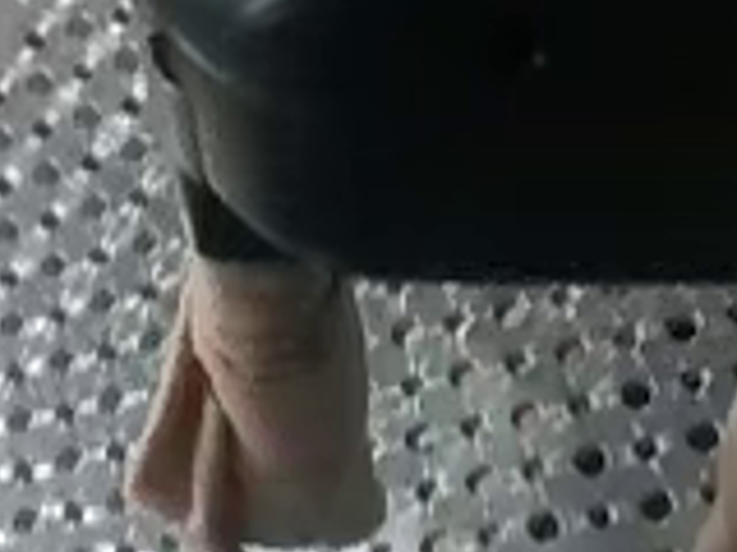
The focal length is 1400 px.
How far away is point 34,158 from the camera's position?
41.8 cm

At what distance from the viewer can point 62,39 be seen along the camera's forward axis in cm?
42.7

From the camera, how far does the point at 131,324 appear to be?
15.44 inches

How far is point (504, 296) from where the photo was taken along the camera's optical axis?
0.358 metres

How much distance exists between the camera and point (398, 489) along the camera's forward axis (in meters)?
0.353

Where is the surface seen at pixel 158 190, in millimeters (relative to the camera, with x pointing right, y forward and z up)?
(-58, 401, 23)

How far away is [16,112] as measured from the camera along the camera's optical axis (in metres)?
0.425

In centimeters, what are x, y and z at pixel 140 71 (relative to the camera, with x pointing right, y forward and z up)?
(-6.5, 41.5, 5.8)

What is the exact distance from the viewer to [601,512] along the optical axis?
336 millimetres

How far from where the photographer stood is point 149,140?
0.408 meters

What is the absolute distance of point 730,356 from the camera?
0.334m
